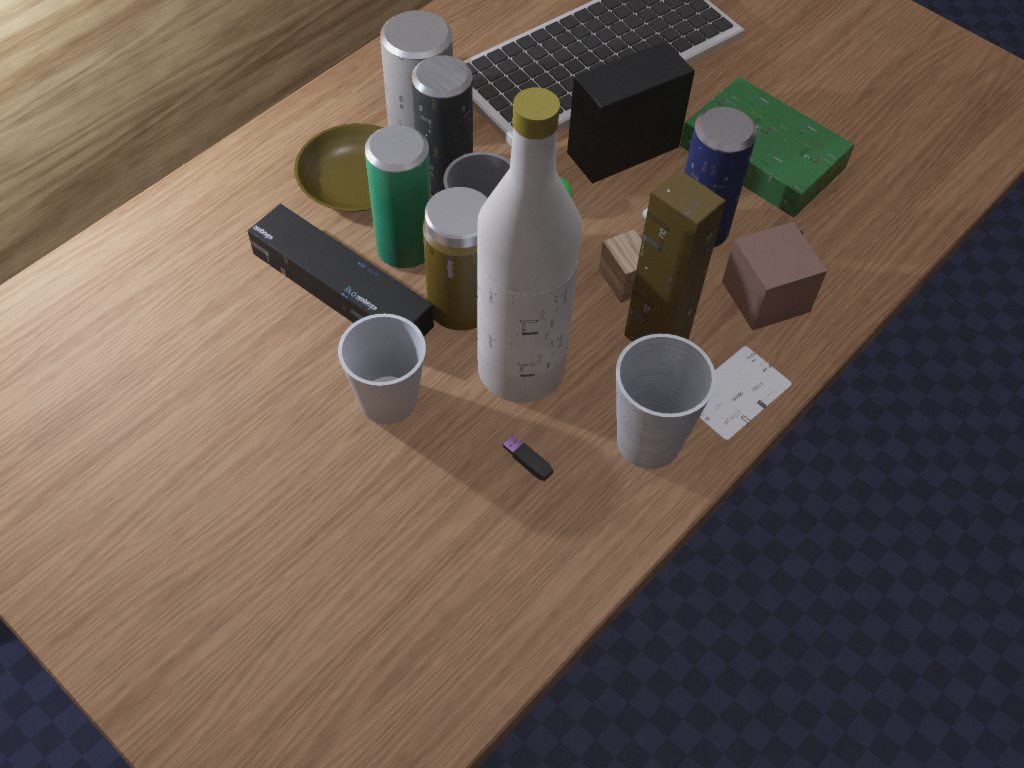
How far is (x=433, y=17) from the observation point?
1.04 m

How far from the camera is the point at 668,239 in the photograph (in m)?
0.86

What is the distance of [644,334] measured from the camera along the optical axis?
3.184 feet

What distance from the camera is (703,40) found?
118.9cm

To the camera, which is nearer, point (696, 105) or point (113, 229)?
point (113, 229)

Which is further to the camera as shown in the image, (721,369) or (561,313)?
(721,369)

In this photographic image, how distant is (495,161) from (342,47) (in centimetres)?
57.0

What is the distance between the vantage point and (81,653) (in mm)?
828

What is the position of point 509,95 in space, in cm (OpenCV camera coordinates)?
(-0.3, -29.1, 113.5)

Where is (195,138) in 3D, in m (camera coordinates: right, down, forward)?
(-0.380, -0.295, 1.353)

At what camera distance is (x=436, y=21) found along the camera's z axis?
1.03 metres

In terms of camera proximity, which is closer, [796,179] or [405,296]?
[405,296]

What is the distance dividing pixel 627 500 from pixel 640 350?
124 millimetres

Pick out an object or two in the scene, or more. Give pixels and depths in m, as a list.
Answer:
- cup (660,388): 0.920 m
- box (333,270): 0.985 m

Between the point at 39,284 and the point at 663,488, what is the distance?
58.2 centimetres

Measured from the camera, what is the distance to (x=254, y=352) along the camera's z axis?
977 millimetres

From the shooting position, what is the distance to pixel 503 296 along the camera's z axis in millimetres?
840

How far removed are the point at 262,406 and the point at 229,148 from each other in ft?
1.00
